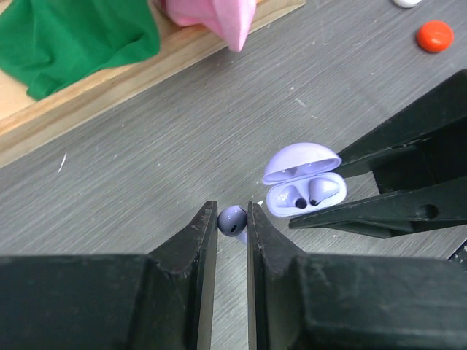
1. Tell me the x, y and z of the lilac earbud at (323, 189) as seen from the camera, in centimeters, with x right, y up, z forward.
(5.2, -0.8, 16.4)
